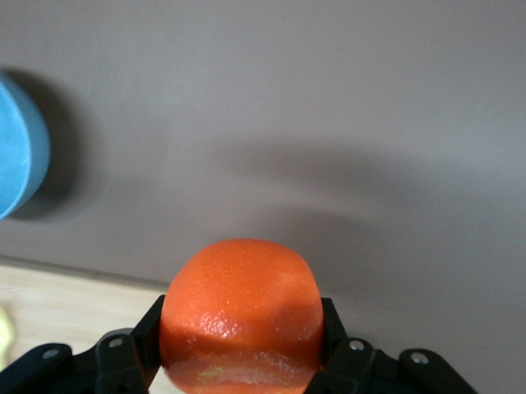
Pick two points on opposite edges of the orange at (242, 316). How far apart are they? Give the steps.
Actual size ≈ 6.7 cm
Edge pixels: (161, 316), (322, 316)
Size in the image = 322 − 161 = 161 px
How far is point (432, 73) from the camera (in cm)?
27.0
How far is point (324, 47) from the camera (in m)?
0.266
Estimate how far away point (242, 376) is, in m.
0.120
